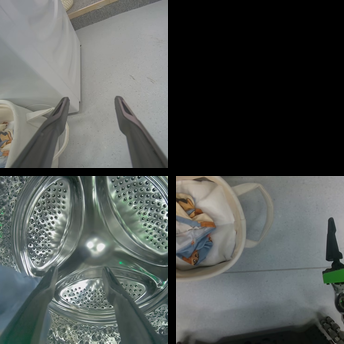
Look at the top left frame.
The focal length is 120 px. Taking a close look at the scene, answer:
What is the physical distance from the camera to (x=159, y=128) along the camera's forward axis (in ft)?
1.037

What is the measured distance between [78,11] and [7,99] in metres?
0.673

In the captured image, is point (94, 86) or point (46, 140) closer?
point (46, 140)

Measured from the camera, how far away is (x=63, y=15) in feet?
1.648

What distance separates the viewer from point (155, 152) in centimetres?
6.0

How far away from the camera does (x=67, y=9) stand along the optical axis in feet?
2.529

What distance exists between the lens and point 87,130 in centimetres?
39.4

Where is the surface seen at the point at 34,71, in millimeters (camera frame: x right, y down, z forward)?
(-103, -26, 246)

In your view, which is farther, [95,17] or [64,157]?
[95,17]

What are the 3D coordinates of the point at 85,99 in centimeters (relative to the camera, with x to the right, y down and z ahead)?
(0.5, 6.2, 47.2)

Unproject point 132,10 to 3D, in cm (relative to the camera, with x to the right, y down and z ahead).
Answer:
(31.1, -47.8, 71.8)

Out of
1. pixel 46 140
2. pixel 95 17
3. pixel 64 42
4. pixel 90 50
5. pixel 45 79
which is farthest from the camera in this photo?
pixel 95 17

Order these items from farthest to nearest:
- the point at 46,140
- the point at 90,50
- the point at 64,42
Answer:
the point at 90,50
the point at 64,42
the point at 46,140

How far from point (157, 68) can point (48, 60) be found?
1.289 ft

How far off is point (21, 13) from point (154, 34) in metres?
0.557

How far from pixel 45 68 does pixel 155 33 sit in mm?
540

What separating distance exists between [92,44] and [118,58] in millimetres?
214

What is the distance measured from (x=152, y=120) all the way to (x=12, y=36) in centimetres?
40.7

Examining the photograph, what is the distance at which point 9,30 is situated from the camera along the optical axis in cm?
20.6

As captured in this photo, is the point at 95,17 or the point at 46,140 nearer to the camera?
the point at 46,140

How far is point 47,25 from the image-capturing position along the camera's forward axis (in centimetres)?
34.1

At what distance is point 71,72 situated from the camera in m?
0.432

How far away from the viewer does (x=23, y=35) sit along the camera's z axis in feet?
0.771
